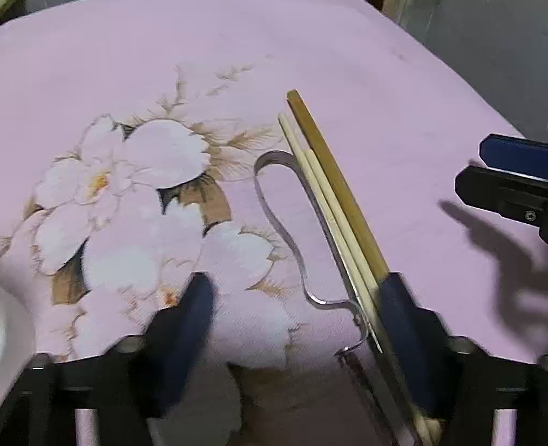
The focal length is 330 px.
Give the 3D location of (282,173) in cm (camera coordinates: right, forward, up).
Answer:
(0.4, 16.4, 2.5)

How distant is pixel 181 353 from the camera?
86 mm

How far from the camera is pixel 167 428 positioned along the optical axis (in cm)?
9.6

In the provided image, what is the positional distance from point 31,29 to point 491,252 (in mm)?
443

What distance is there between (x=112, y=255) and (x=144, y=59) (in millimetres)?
156

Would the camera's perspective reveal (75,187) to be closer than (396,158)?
Yes

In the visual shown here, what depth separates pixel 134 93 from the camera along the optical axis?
0.616ft

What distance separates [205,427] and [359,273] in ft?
0.28

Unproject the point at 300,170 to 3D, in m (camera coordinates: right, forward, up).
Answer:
(0.013, 0.165, 0.026)

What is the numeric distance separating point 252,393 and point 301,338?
0.03m

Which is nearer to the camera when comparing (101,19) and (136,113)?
(136,113)

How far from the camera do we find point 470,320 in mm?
124

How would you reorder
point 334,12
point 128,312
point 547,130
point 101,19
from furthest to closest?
point 547,130
point 334,12
point 101,19
point 128,312

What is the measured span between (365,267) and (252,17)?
240mm

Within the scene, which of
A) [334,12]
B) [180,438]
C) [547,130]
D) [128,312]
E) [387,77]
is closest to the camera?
[180,438]

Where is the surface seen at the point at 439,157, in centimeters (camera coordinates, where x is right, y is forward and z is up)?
(9.7, 17.5, 3.7)

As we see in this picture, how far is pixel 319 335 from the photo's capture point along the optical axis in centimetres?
12.3

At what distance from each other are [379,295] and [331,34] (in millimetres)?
230

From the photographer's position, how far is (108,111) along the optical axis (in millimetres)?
178

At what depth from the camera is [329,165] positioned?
16.5 centimetres

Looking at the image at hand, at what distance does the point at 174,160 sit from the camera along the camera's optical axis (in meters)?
0.16

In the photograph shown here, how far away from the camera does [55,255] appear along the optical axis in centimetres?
12.9

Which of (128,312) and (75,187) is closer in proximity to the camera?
(128,312)
